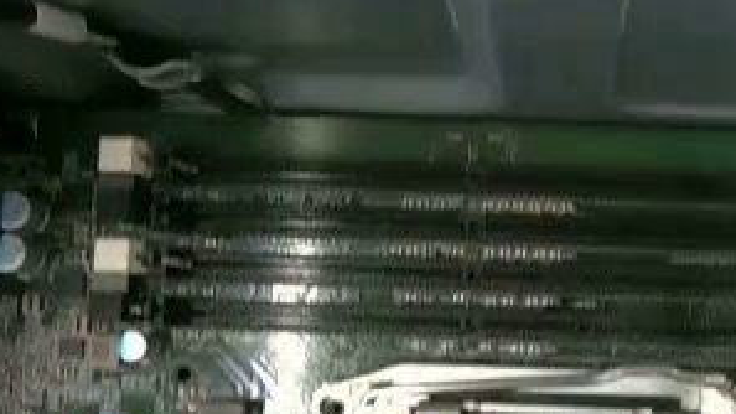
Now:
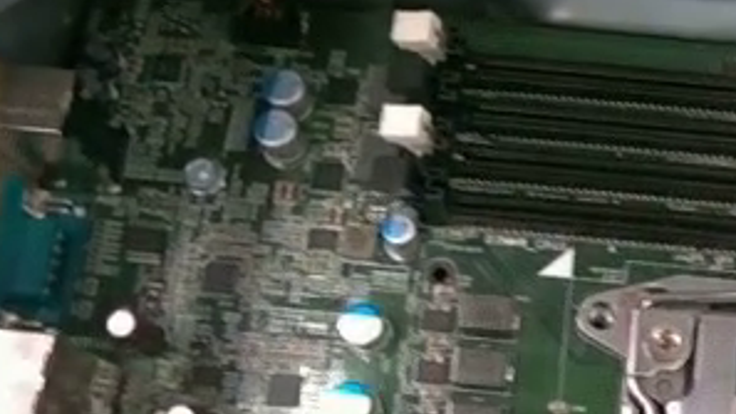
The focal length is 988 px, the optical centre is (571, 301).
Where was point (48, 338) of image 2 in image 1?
out of view
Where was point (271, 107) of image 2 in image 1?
[2, 231]
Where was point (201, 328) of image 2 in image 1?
out of view
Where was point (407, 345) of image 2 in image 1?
out of view
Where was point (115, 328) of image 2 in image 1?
out of view
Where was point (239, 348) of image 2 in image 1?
out of view
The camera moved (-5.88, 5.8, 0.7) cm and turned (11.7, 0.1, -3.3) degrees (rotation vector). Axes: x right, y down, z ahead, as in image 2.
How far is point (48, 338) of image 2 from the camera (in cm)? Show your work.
Same point in image 1: out of view, so can't triangulate
Depth ≈ 15.9 cm
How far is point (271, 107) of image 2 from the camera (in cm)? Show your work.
Same point in image 1: (2, 231)
Lens distortion: small
With the camera's turn undone = (2, 231) rotated by (-11.7, -0.1, 3.3) degrees = (-3, 401)
Parallax in y = 401 − 107 = 294 px
Pixels from centre = 401 − 301 = 100 px
Depth = (focal length × move down − pixels from centre × move ahead) / parallax = (988 × 5.8 − 100 × 0.7) / 294 = (5730.4 − 70) / 294 = 5660.4 / 294 = 19.3 cm
